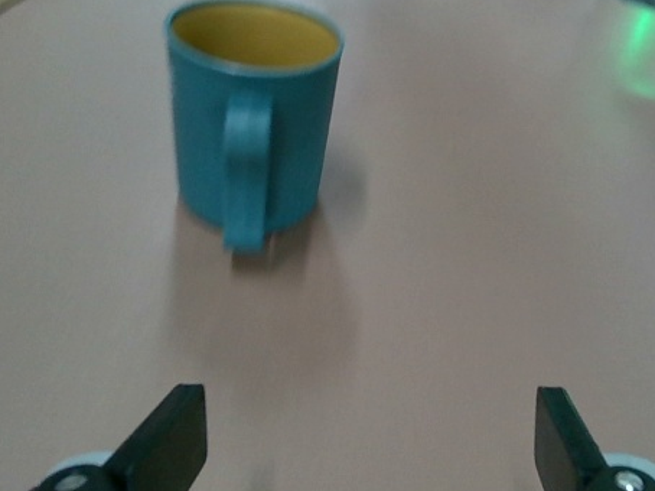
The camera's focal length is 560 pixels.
To point my fingers straight at the handle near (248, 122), up or down in my image?
Up.

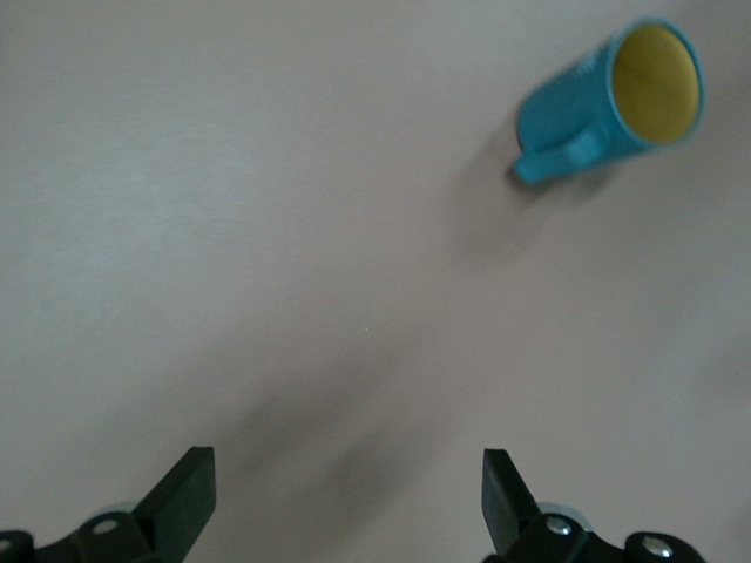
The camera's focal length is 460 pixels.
To point my fingers straight at the cup, up or down in my image?
Up.

